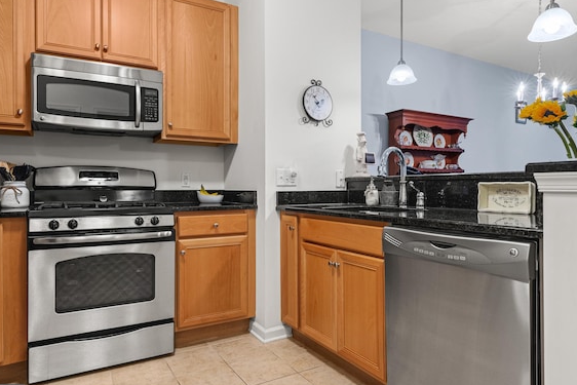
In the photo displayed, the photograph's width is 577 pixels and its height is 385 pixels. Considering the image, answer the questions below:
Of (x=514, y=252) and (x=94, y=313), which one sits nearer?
(x=514, y=252)

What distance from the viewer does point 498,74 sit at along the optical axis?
18.5ft

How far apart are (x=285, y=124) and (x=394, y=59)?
2.42 meters

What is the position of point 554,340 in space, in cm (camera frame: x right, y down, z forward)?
(82, 45, 121)

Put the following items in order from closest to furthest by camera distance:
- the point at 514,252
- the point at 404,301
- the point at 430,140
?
the point at 514,252, the point at 404,301, the point at 430,140

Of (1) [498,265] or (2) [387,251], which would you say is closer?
(1) [498,265]

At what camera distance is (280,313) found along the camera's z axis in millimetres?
2714

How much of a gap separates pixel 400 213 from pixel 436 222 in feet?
1.63

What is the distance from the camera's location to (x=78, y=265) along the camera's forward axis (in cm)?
216

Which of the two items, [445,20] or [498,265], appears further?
[445,20]

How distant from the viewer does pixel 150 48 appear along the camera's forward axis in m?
2.69

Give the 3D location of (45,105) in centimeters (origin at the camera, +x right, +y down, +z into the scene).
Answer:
(-148, -53, 234)

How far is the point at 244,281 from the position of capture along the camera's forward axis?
107 inches

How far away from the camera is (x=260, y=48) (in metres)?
2.69

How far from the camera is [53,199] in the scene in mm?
2625

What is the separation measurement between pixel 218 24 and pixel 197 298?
201 cm

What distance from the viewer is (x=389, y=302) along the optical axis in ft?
5.86

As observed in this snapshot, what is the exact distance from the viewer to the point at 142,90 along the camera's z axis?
262cm

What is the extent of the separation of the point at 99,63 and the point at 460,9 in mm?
3327

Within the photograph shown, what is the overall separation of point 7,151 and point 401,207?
8.52 ft

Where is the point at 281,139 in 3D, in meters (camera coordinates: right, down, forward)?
(-0.05, -0.38, 2.72)

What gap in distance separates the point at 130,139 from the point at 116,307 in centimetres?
129

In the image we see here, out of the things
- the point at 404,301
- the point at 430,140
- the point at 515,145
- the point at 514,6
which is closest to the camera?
the point at 404,301
